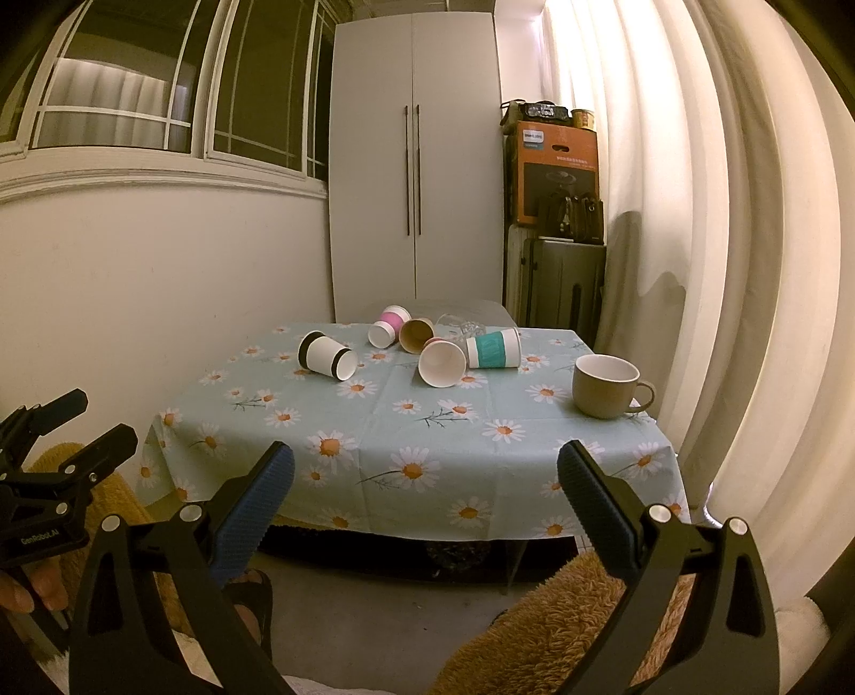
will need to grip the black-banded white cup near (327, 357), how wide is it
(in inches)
Just about 2.5 in.

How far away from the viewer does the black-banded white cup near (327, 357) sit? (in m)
It's roughly 0.529 m from the lens.

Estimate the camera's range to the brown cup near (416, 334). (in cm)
About 65.3 cm from the camera.

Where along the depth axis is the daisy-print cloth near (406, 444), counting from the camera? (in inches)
It's about 15.0 in away.

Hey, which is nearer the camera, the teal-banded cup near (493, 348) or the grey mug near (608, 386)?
Looks like the grey mug.

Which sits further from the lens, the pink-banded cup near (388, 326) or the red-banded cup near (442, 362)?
The pink-banded cup.

